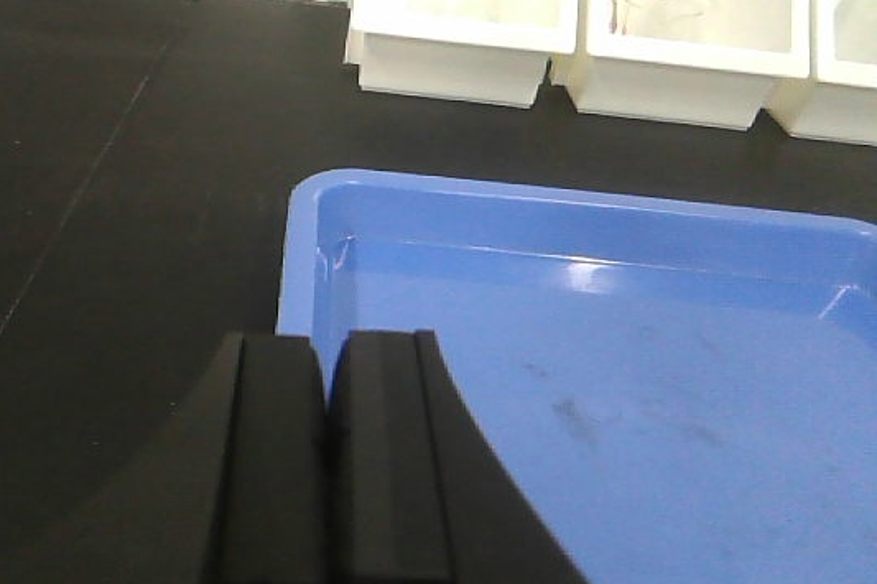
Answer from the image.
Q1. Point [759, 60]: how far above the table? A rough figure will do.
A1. Point [759, 60] is 6 cm above the table.

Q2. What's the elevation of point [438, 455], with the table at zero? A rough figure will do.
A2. Point [438, 455] is 19 cm above the table.

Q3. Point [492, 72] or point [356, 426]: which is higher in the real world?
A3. Of point [492, 72] and point [356, 426], point [356, 426] is higher.

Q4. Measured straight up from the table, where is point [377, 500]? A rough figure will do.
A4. Measured up from the table, point [377, 500] is at 19 cm.

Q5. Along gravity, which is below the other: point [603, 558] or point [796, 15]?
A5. Of point [603, 558] and point [796, 15], point [603, 558] is lower.

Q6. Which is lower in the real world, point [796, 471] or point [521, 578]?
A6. The one that's lower is point [796, 471].

